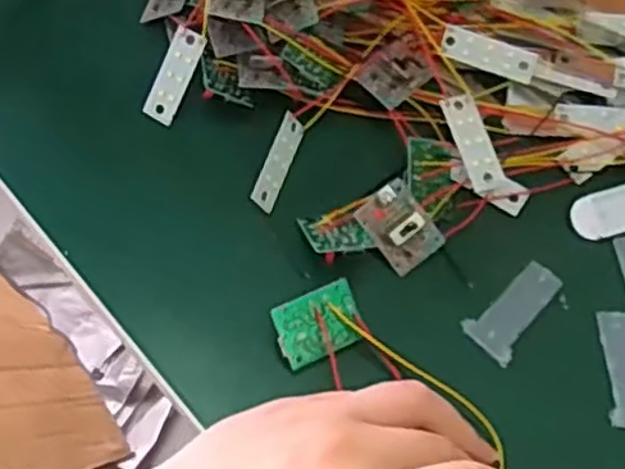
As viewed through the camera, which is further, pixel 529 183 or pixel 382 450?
pixel 529 183

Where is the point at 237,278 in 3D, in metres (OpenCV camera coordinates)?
(-0.033, 0.019, 0.352)

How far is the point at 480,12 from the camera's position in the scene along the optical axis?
0.413 meters

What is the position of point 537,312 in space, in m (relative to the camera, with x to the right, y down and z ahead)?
(0.095, 0.033, 0.357)

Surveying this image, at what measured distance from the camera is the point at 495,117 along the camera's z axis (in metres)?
0.401

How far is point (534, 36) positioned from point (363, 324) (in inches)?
7.05

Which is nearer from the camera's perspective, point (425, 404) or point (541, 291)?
point (425, 404)

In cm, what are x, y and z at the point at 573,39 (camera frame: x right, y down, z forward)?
(12.9, -9.8, 41.4)

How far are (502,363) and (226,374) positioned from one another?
11.4 centimetres

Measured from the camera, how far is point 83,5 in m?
0.416

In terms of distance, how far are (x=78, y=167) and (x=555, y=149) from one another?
0.734ft

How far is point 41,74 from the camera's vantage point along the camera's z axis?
0.398m

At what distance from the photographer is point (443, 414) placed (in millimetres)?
305

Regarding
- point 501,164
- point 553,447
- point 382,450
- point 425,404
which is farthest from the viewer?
point 501,164

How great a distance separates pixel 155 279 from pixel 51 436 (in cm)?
35.3

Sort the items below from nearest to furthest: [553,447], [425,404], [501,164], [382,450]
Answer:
[382,450], [425,404], [553,447], [501,164]

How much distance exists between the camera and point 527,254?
0.369m

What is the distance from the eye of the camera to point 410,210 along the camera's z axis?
0.351m

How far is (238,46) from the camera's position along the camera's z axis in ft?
1.268

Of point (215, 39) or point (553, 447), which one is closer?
point (553, 447)

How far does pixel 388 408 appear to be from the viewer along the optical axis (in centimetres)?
29.4

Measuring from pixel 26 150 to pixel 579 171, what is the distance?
10.28 inches
